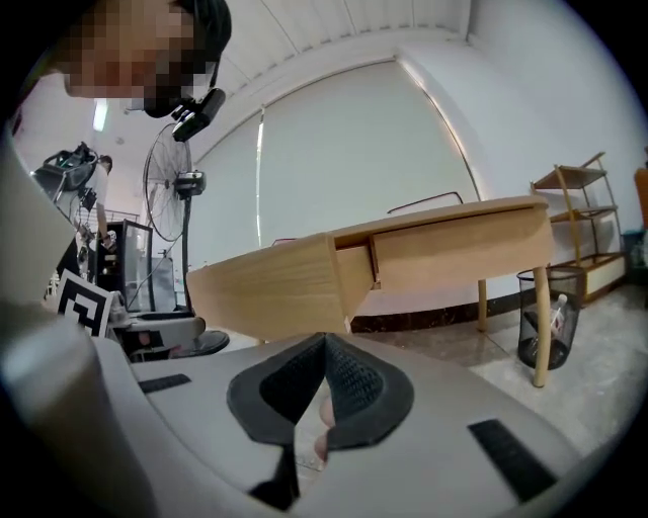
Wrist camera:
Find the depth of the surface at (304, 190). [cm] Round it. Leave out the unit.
116
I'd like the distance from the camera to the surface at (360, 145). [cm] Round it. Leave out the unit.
100
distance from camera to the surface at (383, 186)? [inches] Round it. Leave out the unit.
37
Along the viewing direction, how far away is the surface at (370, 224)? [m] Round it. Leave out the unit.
0.26
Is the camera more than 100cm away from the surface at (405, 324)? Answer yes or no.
no
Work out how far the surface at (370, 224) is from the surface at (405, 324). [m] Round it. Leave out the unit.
0.68
